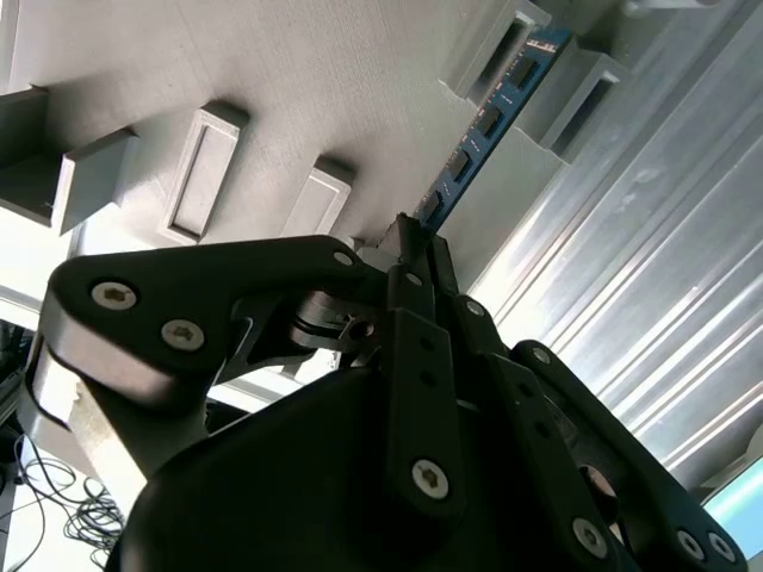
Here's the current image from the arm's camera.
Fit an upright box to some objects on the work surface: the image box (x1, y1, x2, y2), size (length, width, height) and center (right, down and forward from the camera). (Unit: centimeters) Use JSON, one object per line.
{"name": "gray rectangular block", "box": [51, 130, 137, 235], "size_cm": [3.0, 0.9, 4.1], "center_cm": [-11.0, -4.2, 18.0]}

